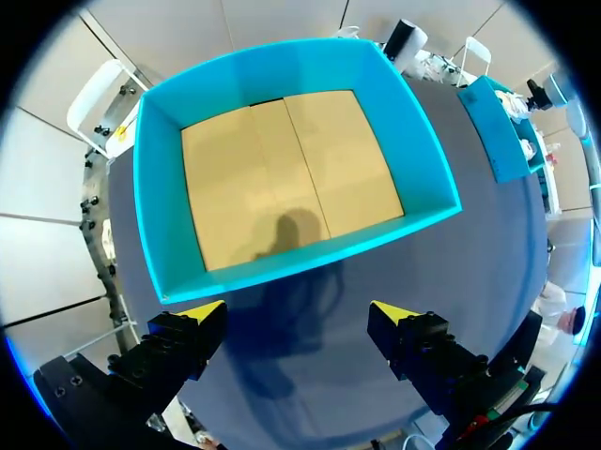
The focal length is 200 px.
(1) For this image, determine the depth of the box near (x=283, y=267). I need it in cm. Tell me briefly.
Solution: The distance between the lens and the box near (x=283, y=267) is 18.2 cm.
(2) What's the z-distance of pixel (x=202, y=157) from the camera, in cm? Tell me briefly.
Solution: Pixel (x=202, y=157) sits 30.8 cm from the camera.
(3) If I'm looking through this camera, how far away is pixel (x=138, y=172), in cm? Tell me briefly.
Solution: In camera coordinates, pixel (x=138, y=172) has a depth of 17.1 cm.
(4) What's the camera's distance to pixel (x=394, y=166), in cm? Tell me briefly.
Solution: Pixel (x=394, y=166) has a depth from the camera of 30.3 cm.
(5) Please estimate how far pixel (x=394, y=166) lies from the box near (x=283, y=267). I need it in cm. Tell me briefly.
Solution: The direct distance between pixel (x=394, y=166) and the box near (x=283, y=267) works out to 26.1 cm.
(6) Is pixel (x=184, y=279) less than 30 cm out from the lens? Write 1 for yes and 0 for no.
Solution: 1
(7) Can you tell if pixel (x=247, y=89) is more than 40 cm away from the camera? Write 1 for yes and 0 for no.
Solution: 0
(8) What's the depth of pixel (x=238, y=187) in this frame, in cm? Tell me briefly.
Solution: From where the picture was taken, pixel (x=238, y=187) is about 31.1 cm away.
